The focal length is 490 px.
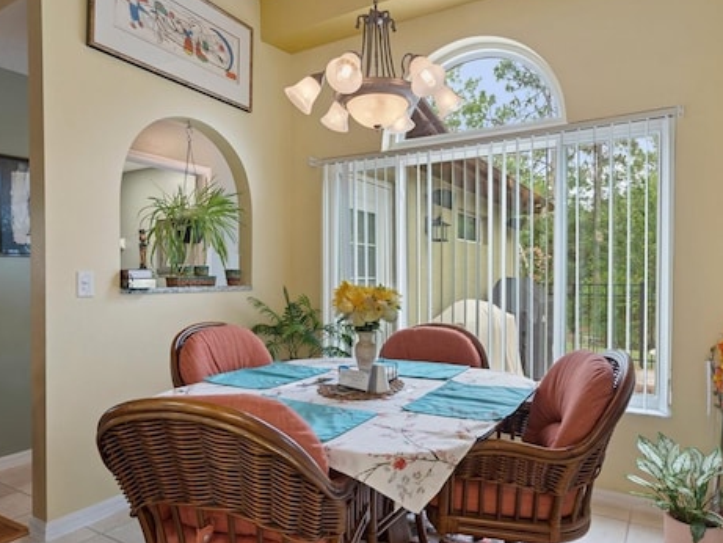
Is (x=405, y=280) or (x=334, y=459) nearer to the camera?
(x=334, y=459)

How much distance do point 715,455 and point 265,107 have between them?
3497 millimetres

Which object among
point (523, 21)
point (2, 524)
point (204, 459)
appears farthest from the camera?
point (523, 21)

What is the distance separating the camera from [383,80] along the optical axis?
197cm

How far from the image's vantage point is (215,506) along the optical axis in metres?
1.19

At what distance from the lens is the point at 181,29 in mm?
3119

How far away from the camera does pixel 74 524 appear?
2.46m

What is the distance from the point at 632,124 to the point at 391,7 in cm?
168

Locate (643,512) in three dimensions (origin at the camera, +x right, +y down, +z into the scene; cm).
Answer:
(149, 127, 250)

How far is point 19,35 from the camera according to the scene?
2928mm

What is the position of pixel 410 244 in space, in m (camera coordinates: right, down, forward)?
(0.34, -0.18, 3.38)

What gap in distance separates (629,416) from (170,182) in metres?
3.89

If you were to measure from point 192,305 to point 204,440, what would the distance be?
85.9 inches

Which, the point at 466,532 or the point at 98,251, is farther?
the point at 98,251

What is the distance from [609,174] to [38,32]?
2.95m

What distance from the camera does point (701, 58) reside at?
2455 mm

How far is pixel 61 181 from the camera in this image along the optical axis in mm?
2476

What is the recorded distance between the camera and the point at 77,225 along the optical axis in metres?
2.54

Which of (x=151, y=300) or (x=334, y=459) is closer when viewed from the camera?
(x=334, y=459)

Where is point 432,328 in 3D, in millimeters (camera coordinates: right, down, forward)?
(394, 320, 2709)

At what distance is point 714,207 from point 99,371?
3.27 m

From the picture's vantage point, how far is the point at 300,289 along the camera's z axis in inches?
154

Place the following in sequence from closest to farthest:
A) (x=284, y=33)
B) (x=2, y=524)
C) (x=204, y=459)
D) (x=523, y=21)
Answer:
(x=204, y=459) → (x=2, y=524) → (x=523, y=21) → (x=284, y=33)
